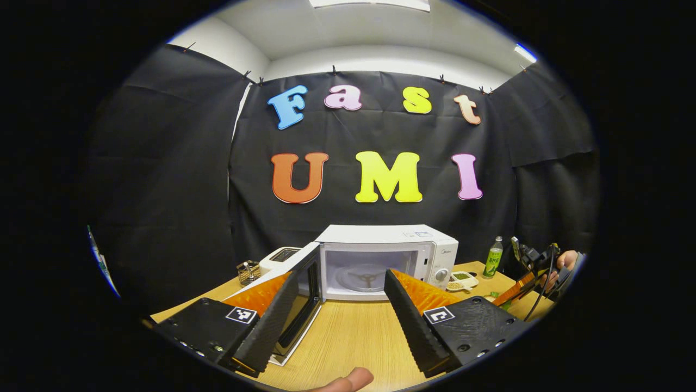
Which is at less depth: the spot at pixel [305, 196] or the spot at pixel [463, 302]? the spot at pixel [463, 302]
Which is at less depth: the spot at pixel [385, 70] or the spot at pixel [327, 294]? the spot at pixel [327, 294]
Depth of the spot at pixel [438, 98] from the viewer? ~0.802 m
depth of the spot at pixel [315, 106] ~0.851 m
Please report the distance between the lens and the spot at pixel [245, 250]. ~0.796 m
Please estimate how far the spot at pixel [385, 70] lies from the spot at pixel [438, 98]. ~0.412 m
